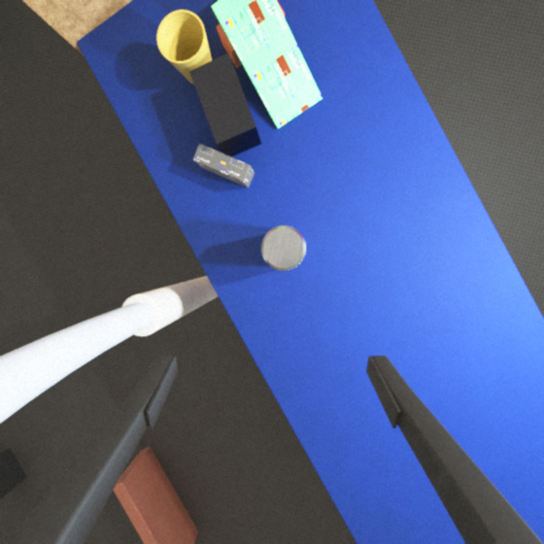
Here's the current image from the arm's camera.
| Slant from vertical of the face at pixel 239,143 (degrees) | 0 |
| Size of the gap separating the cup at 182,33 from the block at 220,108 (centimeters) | 1.0 |
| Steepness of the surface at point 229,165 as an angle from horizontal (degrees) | 0 |
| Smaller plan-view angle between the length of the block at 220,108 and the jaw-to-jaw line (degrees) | 69 |
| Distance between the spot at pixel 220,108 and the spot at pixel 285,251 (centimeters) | 27.4 |
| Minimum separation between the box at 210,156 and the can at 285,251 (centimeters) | 10.8 |
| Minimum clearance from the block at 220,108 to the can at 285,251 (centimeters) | 17.5 |
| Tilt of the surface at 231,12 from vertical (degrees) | 73 |
